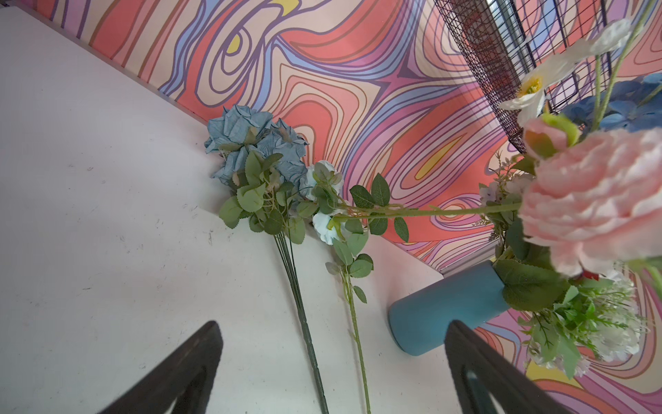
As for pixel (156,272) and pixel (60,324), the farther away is pixel (156,272).
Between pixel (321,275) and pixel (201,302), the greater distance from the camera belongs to pixel (321,275).
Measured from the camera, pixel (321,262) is 43 cm away.
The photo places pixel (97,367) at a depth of 18 cm.
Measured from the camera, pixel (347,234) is 41 cm away.
